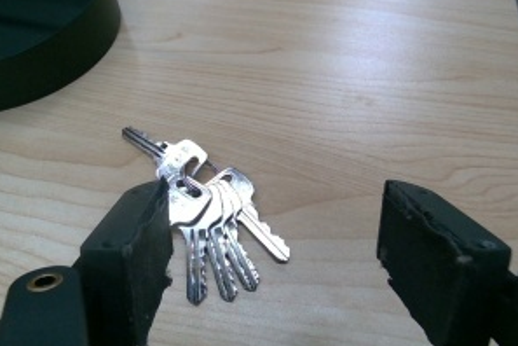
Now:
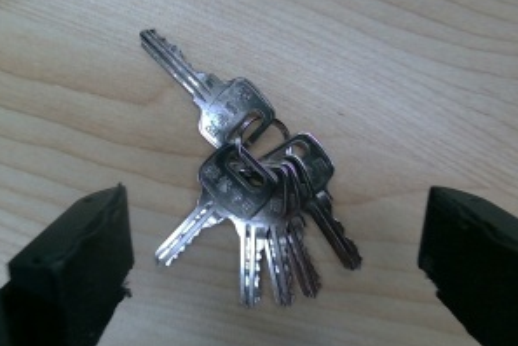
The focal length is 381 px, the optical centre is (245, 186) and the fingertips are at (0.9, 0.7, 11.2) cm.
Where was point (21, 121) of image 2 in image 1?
[30, 184]
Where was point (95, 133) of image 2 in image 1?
[81, 186]
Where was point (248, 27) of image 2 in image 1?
[190, 123]
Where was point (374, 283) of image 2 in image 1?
[304, 275]
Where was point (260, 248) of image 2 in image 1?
[203, 247]
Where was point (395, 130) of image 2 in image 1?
[295, 166]
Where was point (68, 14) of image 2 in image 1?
[77, 126]
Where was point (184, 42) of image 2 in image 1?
[149, 132]
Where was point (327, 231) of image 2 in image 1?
[257, 233]
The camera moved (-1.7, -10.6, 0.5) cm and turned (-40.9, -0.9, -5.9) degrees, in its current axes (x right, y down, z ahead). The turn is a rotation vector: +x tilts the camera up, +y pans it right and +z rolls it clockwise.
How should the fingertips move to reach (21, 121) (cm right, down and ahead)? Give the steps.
Same point in image 1: (30, 184)
Lens distortion: small
Corrected for the turn = (30, 184) rotated by (40.9, 0.9, 5.9) degrees = (-18, -181)
Shift in y = -181 - 121 = -302 px
Pixels from centre = -181 - 186 = -367 px
Depth = (focal length × move down - pixels from centre × move ahead) / shift = (381 × (-10.6) - (-367) × 0.5) / (-302) = (-4038.6 - (-183.5)) / (-302) = -3855.1 / (-302) = 12.8 cm
Right of the camera = (x - centre x) × depth / focal length = (21 - 245) × 12.8 / 381 = -7.5 cm
Down from the camera = (y - centre y) × depth / focal length = (121 - 186) × 12.8 / 381 = -2.2 cm
From the fingertips = (right, down, depth) - fingertips = (-7.5, -2.2, 12.8) - (0.9, 0.7, 11.2) = (-8.4, -2.9, 1.6) cm
Between the fingers? no
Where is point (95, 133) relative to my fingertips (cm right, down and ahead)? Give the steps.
Same point in image 1: (81, 186)
Lens distortion: small
Corrected for the turn = (81, 186) rotated by (40.9, 0.9, 5.9) degrees = (52, -169)
Shift in y = -169 - 133 = -302 px
Pixels from centre = -169 - 186 = -355 px
Depth = (focal length × move down - pixels from centre × move ahead) / shift = (381 × (-10.6) - (-355) × 0.5) / (-302) = (-4038.6 - (-177.5)) / (-302) = -3861.1 / (-302) = 12.8 cm
Right of the camera = (x - centre x) × depth / focal length = (95 - 245) × 12.8 / 381 = -5.0 cm
Down from the camera = (y - centre y) × depth / focal length = (133 - 186) × 12.8 / 381 = -1.8 cm
From the fingertips = (right, down, depth) - fingertips = (-5.0, -1.8, 12.8) - (0.9, 0.7, 11.2) = (-5.9, -2.5, 1.6) cm
Between the fingers? no
